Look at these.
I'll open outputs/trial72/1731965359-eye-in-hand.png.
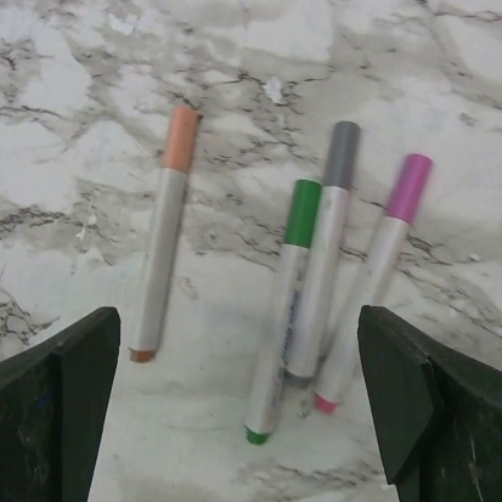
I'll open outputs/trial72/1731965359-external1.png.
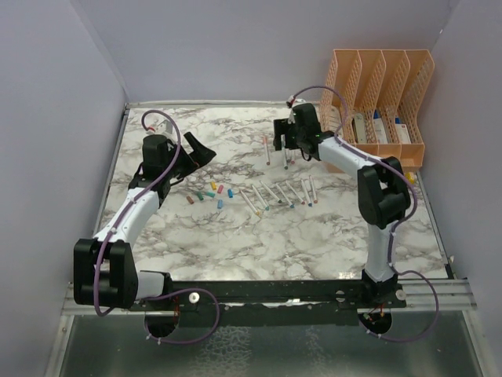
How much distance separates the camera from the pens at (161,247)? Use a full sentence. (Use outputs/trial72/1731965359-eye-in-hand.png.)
Along the camera's viewing axis, the pens at (161,247) is 0.229 meters out.
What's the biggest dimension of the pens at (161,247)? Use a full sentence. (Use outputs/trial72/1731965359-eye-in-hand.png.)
The actual length of the pens at (161,247) is close to 0.124 meters.
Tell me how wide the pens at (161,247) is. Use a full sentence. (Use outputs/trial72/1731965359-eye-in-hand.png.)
The pens at (161,247) measures 0.014 meters across.
